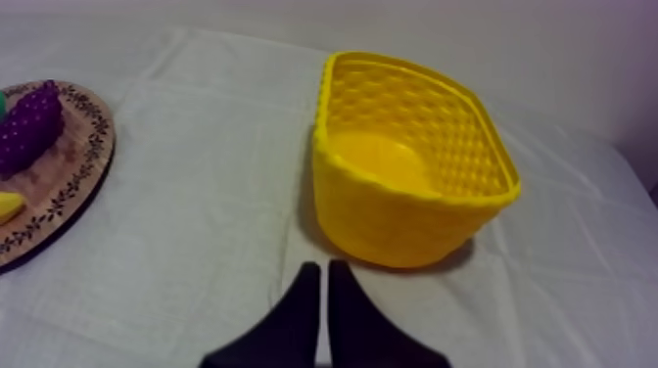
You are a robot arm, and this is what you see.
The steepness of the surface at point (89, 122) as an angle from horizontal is 7°.
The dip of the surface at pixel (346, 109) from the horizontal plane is 82°.
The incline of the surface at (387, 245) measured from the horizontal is 83°.
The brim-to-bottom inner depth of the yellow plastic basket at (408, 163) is 106 millimeters.
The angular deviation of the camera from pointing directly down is 47°.
